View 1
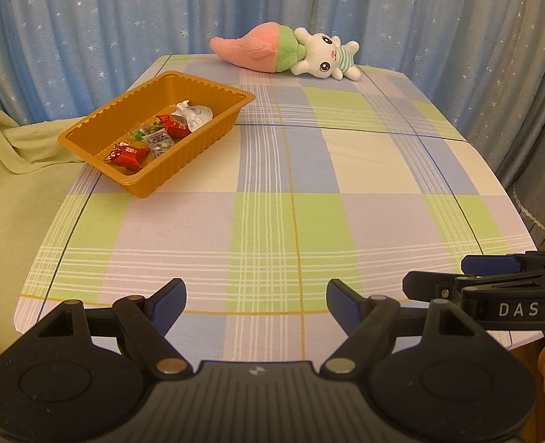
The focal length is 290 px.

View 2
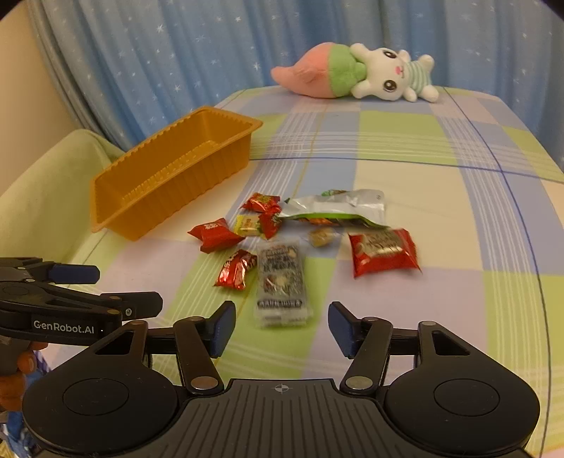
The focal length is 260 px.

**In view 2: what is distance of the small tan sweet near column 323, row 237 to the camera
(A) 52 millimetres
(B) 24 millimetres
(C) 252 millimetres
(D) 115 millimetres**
C

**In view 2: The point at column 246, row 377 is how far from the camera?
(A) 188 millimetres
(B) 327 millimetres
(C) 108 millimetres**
A

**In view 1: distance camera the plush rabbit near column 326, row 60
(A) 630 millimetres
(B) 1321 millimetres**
A

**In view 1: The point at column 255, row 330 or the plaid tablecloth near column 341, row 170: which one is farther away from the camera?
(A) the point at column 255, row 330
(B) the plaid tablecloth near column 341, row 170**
B

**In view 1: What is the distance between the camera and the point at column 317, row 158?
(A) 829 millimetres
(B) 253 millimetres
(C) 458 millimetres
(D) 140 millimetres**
C

